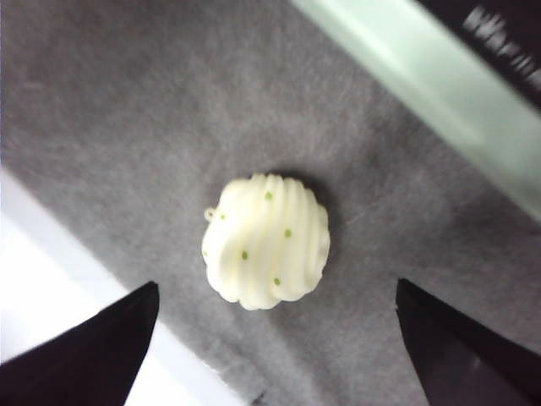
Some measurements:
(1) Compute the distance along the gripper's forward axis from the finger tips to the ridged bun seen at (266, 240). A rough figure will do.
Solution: 3 cm
